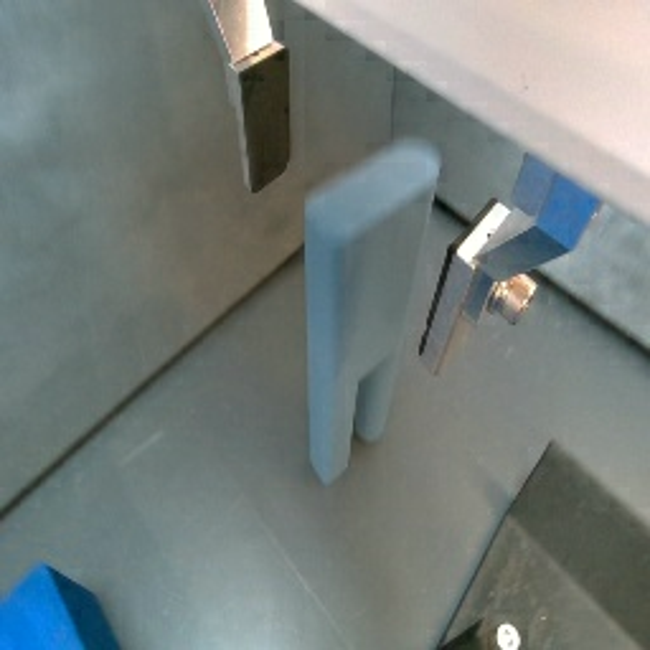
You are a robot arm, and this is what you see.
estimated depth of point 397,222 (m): 0.14
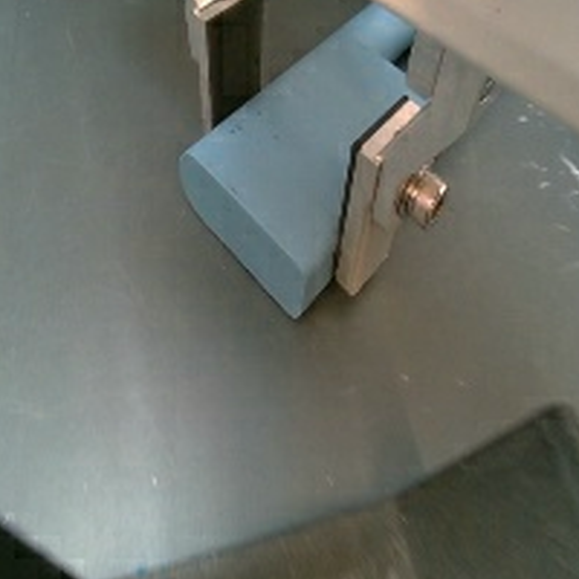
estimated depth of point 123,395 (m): 0.12
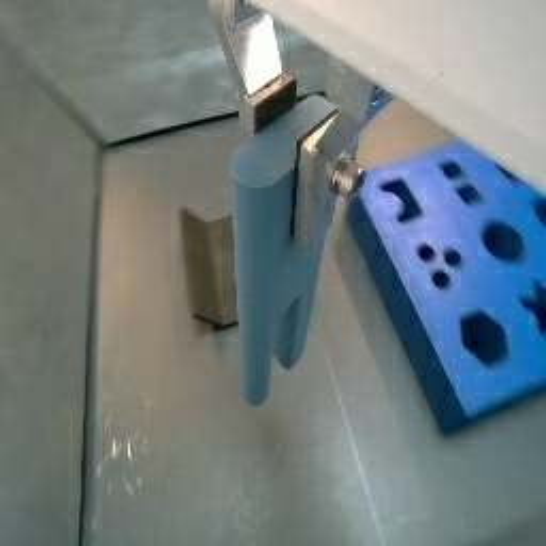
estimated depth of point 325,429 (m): 0.32
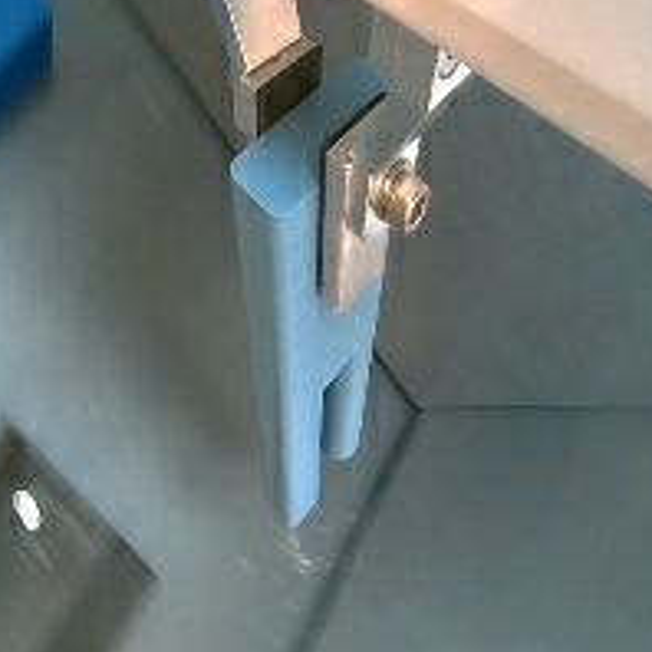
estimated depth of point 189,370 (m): 0.35
